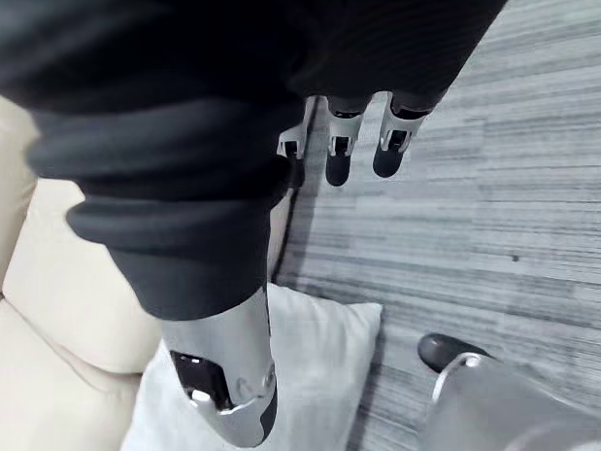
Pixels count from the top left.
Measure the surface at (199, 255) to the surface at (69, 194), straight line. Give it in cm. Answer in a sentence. The direct distance between the surface at (199, 255) and the surface at (69, 194) works out to 69.6 cm.
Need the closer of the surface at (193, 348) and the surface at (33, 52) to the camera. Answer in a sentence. Looking at the surface at (193, 348) and the surface at (33, 52), what sits nearer the lens is the surface at (33, 52).
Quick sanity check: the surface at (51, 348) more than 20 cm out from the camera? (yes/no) yes
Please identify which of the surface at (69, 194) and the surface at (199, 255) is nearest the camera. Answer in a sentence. When the surface at (69, 194) and the surface at (199, 255) are compared by distance to the camera, the closer is the surface at (199, 255).
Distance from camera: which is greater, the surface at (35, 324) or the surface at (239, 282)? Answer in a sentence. In this photo, of the surface at (35, 324) and the surface at (239, 282), the more distant one is the surface at (35, 324).
